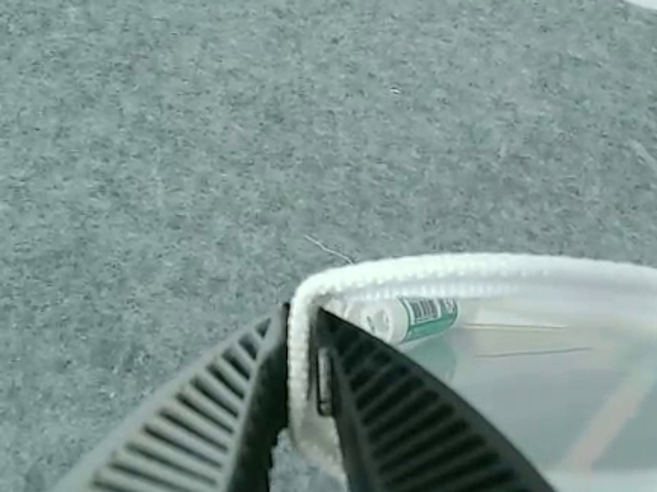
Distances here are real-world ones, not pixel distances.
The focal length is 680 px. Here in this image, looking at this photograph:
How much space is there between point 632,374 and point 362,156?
0.196m

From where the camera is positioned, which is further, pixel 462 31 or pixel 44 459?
pixel 462 31

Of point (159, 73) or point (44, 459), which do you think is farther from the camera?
point (159, 73)

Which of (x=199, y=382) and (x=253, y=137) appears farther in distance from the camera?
(x=253, y=137)

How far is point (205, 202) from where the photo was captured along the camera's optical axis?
1.070 ft

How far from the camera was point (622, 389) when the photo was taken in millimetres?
177

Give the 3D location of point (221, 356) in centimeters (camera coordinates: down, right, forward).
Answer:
(2.0, -1.9, 12.2)

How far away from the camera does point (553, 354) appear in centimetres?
17.8

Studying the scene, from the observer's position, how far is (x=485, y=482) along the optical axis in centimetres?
8.8

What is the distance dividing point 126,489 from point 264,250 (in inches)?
9.01

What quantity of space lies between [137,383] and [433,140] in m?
0.187

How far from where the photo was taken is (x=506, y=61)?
0.381m

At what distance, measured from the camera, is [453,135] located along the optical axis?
0.355 metres

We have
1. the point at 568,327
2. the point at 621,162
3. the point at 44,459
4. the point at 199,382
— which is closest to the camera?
the point at 199,382

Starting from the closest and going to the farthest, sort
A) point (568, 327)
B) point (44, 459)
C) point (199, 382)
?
point (199, 382)
point (568, 327)
point (44, 459)

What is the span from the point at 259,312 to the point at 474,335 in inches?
5.63

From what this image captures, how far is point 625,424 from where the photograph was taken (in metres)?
0.174

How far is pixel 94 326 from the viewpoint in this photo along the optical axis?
0.293m

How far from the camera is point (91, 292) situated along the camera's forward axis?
0.985 feet

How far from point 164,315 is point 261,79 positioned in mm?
139

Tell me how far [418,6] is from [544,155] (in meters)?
0.118

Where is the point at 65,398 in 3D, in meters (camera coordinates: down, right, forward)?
(0.061, -0.104, 0.279)

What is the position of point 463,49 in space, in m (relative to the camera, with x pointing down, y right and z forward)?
(-0.111, 0.077, 0.383)
